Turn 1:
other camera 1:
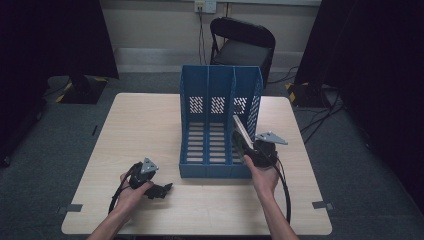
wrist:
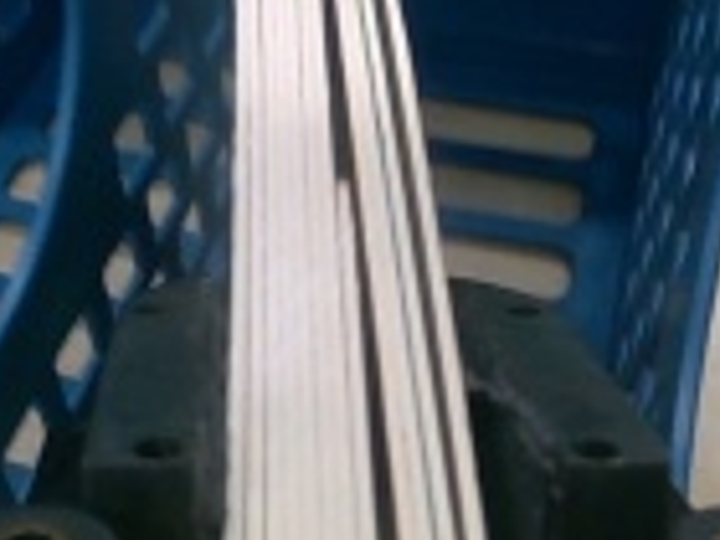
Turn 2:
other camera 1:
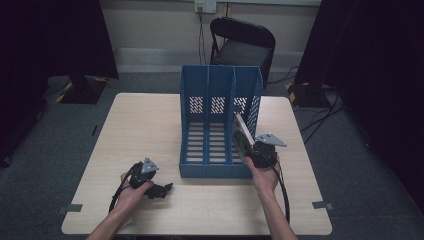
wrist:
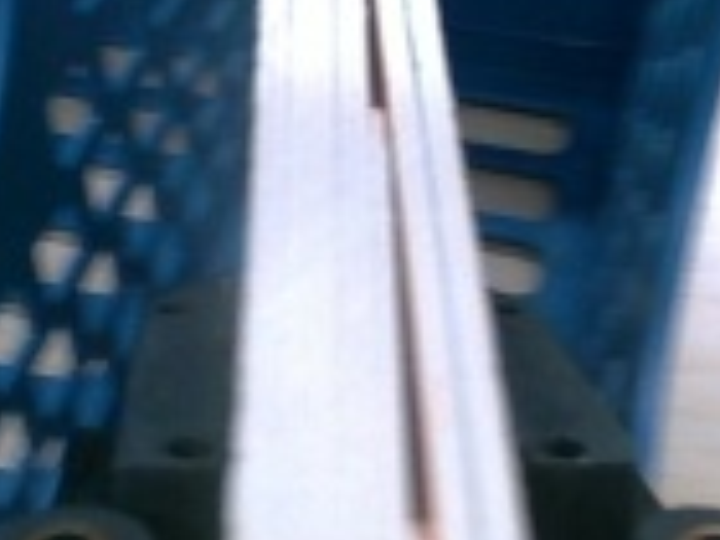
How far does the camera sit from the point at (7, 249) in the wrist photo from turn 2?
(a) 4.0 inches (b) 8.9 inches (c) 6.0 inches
c
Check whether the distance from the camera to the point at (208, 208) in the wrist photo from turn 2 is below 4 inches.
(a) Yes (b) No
b
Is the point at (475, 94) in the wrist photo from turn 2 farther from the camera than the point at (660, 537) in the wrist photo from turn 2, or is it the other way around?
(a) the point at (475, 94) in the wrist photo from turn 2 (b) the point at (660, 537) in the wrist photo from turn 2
a
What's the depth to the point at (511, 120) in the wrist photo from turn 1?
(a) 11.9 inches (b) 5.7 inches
a
